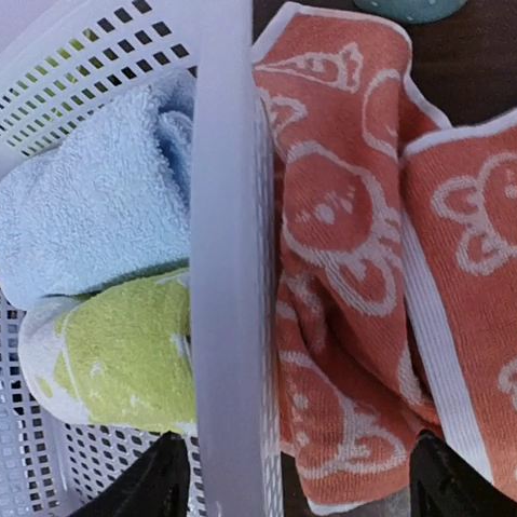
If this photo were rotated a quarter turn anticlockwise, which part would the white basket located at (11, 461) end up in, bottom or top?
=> bottom
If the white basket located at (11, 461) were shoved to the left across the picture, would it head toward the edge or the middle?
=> the edge
